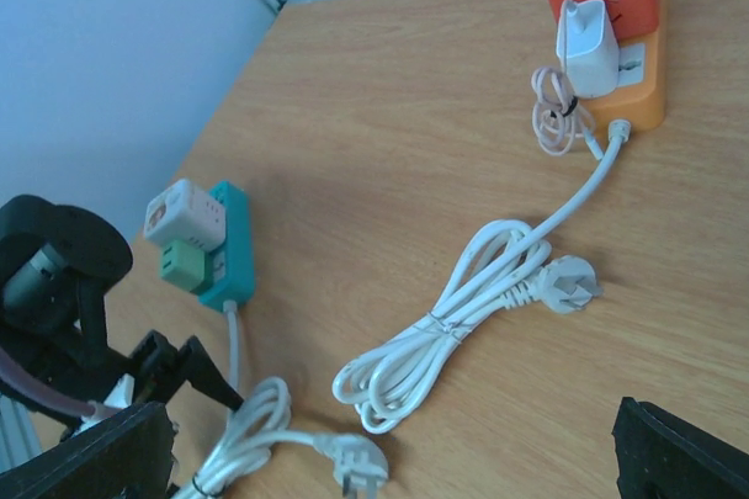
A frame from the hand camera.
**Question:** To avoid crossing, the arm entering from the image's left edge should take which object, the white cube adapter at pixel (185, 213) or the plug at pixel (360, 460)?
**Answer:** the white cube adapter

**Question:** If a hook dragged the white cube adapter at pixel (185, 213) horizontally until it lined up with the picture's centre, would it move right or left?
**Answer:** right

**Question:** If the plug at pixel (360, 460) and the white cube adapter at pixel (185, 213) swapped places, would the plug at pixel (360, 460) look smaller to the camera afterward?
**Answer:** yes

